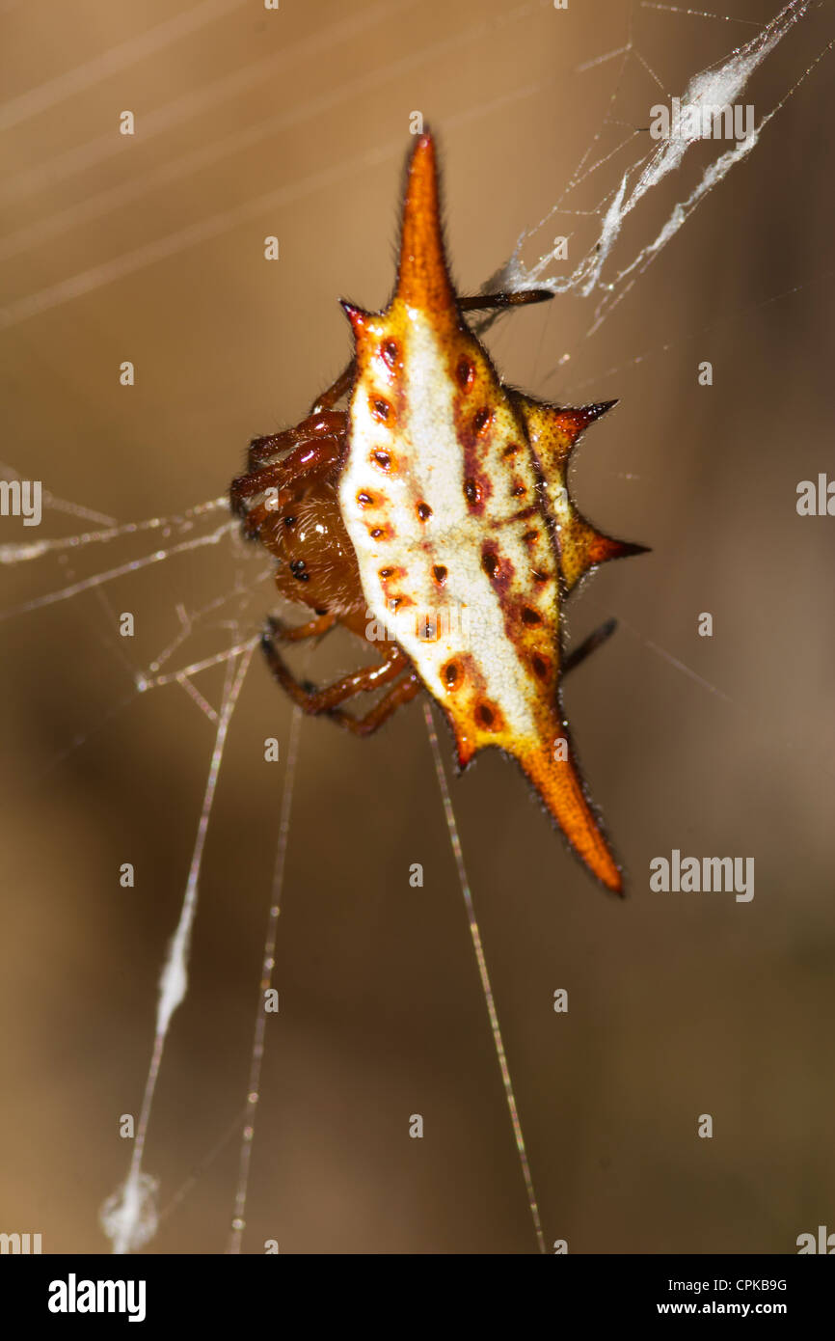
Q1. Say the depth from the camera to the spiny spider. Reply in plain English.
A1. Looks like 22mm.

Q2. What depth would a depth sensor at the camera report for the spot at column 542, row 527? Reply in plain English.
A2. 23mm or so.

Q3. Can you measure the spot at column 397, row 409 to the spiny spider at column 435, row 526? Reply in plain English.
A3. They're about 2mm apart.

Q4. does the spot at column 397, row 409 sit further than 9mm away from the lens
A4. Yes.

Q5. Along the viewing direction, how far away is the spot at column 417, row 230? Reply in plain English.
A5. It's about 20mm away.

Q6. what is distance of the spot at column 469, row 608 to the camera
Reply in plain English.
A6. 23mm, roughly.

